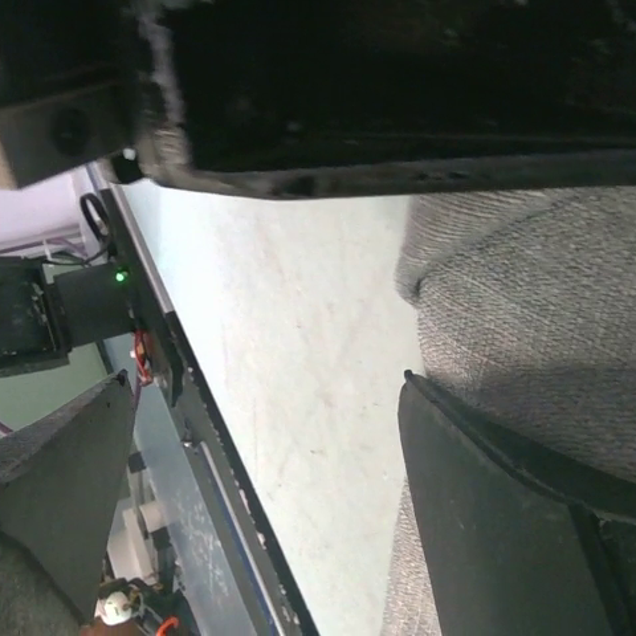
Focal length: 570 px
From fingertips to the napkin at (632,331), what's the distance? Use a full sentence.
The distance from the fingertips to the napkin at (632,331) is 85 mm.

